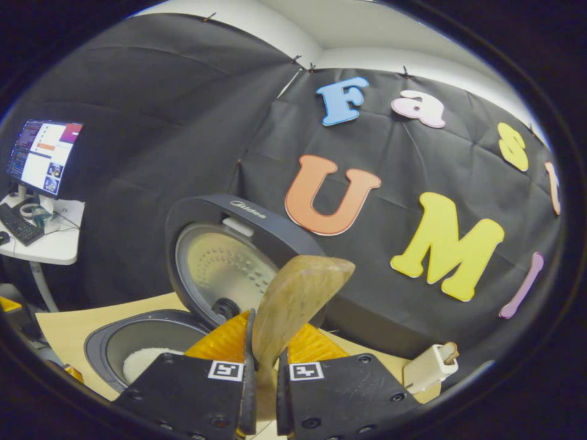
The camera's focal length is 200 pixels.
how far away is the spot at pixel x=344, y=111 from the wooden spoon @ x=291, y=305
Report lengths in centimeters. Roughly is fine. 96 cm.
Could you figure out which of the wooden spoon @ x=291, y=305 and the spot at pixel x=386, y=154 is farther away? The spot at pixel x=386, y=154.
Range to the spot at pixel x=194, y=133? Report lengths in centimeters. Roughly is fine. 76 cm.
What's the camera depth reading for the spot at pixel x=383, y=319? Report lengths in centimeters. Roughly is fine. 53 cm.
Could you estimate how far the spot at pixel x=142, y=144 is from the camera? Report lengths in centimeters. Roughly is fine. 67 cm.
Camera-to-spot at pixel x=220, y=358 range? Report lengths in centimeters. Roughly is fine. 7 cm.
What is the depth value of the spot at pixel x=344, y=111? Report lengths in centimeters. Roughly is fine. 78 cm.
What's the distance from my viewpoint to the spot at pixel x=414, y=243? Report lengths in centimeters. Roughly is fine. 55 cm.
